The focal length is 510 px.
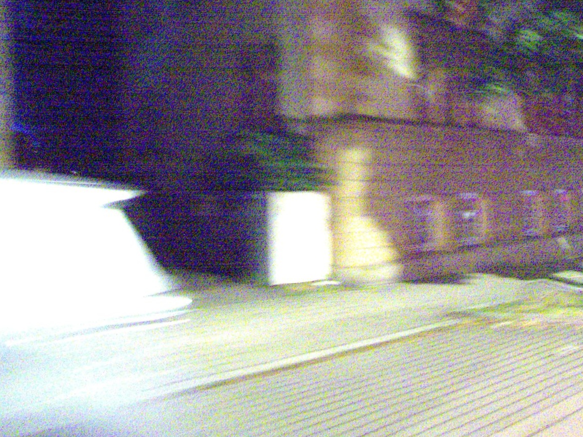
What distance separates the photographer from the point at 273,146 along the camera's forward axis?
841 centimetres

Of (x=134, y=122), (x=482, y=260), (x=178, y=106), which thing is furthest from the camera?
(x=134, y=122)

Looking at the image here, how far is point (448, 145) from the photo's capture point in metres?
9.50

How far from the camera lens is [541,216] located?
1206 centimetres

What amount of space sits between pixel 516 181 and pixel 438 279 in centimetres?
377

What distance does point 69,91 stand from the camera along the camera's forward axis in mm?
24279

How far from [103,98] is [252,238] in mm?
17974

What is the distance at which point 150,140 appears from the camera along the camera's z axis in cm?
1443

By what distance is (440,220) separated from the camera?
9659 mm

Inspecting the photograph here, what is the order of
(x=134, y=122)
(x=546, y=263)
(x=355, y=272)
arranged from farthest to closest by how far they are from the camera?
(x=134, y=122) > (x=546, y=263) > (x=355, y=272)

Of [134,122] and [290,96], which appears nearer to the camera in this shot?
[290,96]

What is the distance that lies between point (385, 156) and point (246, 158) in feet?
7.86

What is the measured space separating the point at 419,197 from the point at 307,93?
9.10 ft

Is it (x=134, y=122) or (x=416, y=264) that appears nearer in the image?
(x=416, y=264)

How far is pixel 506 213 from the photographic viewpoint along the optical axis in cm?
1079

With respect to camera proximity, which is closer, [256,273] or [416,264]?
[256,273]

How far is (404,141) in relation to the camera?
8733 millimetres

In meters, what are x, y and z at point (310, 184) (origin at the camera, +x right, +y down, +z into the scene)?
(0.29, -0.49, 7.62)

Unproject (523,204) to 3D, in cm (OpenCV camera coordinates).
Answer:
(515, -31, 1118)

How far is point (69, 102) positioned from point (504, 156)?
2067cm

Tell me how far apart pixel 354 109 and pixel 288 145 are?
1200mm

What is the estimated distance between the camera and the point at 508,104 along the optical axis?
1075 centimetres

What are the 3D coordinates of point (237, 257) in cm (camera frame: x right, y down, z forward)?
(-92, 65, 875)
